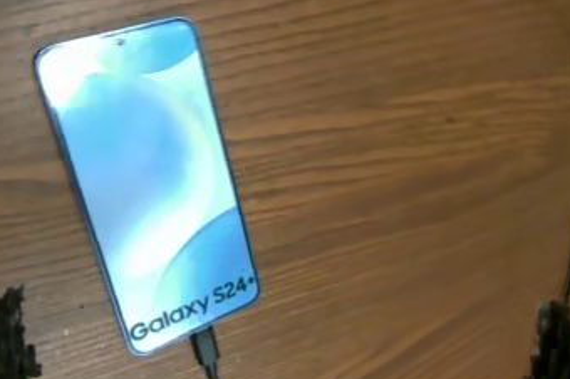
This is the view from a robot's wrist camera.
Measured sideways from the fingers, the position of the phone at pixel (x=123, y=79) is 8 centimetres to the left.
